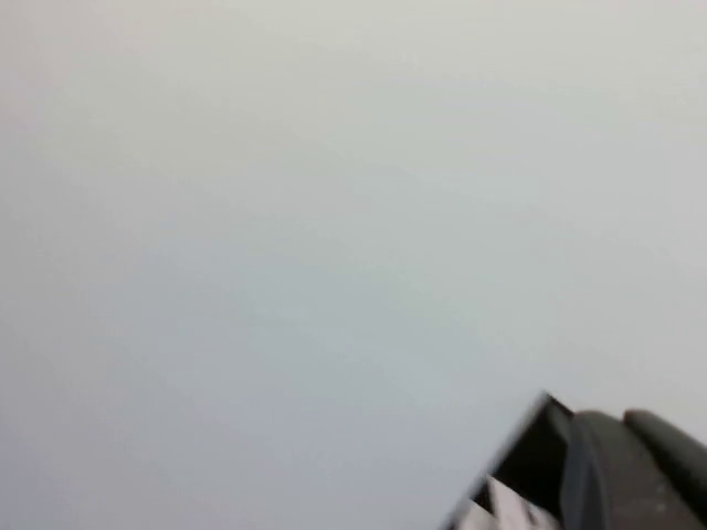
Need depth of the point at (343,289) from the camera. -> 52.8 cm
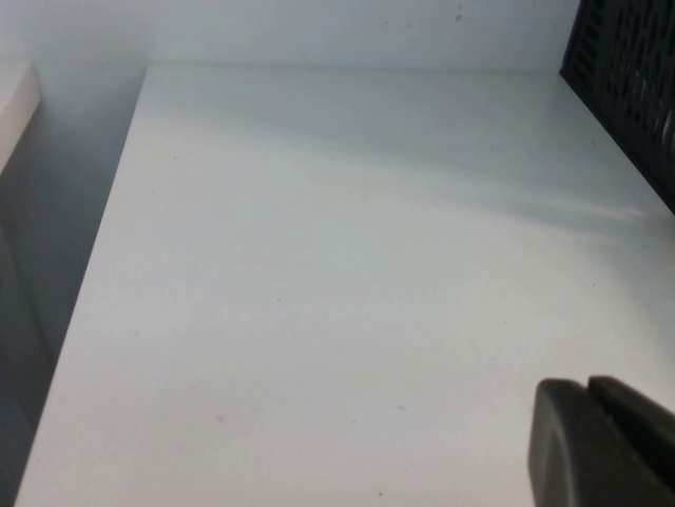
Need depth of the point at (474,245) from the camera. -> 39.3 cm
